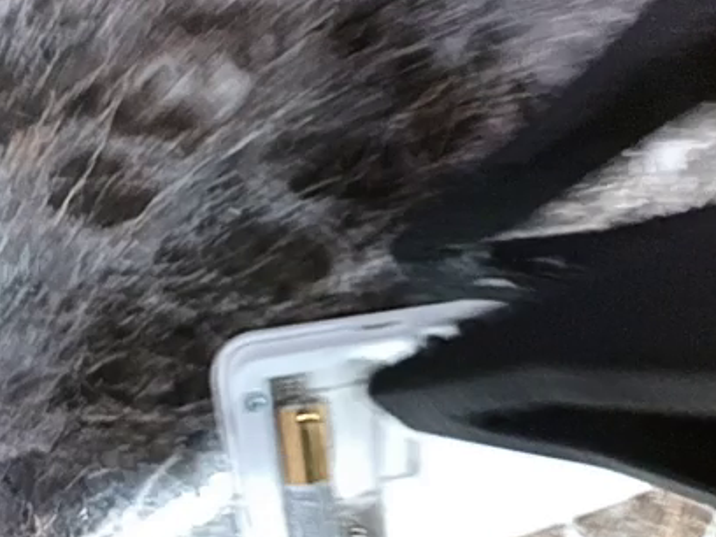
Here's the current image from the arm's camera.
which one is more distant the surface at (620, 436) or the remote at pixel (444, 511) The remote at pixel (444, 511).
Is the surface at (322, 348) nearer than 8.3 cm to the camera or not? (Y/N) N.
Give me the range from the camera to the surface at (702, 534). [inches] 7.0 in.
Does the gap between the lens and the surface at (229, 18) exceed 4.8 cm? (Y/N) Y.
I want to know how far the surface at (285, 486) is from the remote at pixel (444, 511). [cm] 3.5 cm.
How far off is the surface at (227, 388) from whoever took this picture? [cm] 10.3 cm.
